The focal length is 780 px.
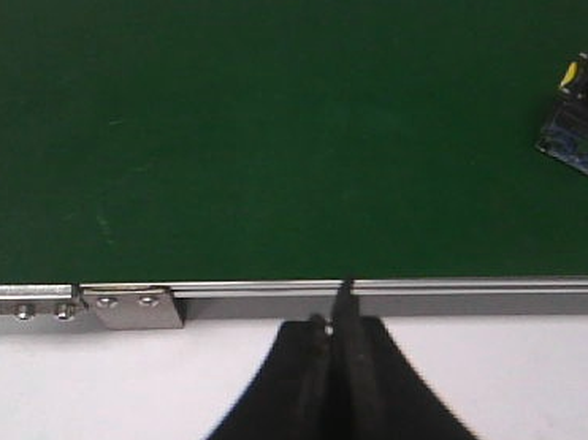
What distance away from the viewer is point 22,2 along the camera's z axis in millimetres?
337

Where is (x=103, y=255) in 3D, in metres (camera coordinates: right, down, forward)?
(-0.072, 0.013, 0.301)

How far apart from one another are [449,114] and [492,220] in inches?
1.95

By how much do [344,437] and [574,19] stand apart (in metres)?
0.297

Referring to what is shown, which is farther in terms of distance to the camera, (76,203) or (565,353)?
(565,353)

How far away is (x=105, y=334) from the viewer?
14.21 inches

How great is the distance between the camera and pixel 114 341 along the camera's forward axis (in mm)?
360

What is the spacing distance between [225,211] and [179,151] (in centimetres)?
3.2

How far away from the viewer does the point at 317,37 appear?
0.336 metres

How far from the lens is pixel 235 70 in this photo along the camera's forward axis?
33.0 centimetres

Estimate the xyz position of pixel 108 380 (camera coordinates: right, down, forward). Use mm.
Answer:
(-82, 71, 354)

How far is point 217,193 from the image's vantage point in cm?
31.1

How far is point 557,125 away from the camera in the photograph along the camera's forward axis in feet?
0.986

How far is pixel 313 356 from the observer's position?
10.3cm

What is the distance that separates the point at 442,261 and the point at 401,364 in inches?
8.19

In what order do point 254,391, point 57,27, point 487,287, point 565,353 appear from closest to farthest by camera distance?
point 254,391
point 487,287
point 57,27
point 565,353

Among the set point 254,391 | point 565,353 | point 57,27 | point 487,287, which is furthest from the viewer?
point 565,353

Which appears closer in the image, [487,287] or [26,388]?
[487,287]

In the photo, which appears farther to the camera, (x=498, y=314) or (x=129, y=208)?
(x=498, y=314)

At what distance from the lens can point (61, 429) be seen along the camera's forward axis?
34.7 centimetres

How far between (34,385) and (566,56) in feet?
0.904

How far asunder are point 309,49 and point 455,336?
149 millimetres

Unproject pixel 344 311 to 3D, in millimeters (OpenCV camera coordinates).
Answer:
(8, 14, 122)
